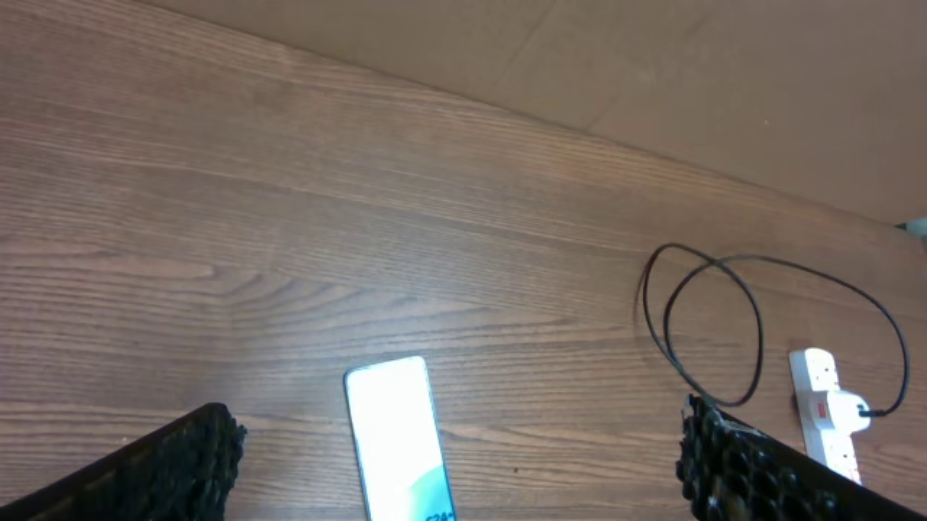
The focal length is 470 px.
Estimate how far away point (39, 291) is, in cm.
36.4
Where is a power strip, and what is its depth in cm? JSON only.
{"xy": [829, 443], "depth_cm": 59.8}
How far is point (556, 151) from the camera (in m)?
0.598
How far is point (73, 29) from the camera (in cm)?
42.7
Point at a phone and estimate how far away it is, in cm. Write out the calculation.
Location: (391, 404)
Edge pixels: (357, 453), (438, 437)
Size in pixels = sqrt((438 - 357)^2 + (453 - 437)^2) = 83 px
Physical size: about 7.4 cm
Depth = focal length * physical size / size in pixels = 470 * 7.4 / 83 = 41.9 cm
